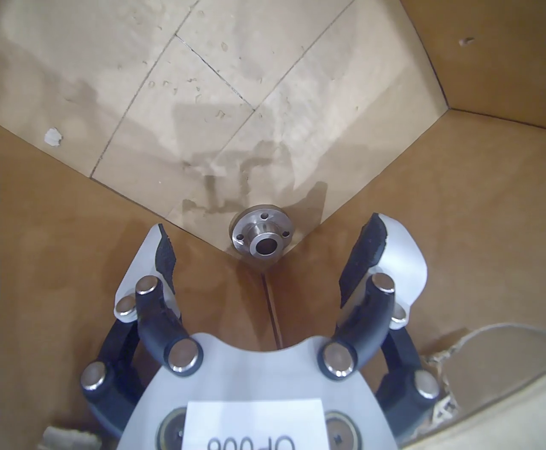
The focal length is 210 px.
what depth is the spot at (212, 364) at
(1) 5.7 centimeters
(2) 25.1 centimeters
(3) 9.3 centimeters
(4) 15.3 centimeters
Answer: 1
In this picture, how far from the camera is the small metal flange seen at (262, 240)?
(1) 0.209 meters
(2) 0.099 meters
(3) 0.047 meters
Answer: 1
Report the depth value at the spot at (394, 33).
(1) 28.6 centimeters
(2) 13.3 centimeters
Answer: 2
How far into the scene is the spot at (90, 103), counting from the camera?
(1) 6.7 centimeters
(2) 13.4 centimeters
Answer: 2
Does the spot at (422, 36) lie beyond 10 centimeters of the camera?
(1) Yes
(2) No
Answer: 1
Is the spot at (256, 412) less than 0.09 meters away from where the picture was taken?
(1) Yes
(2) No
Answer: 1
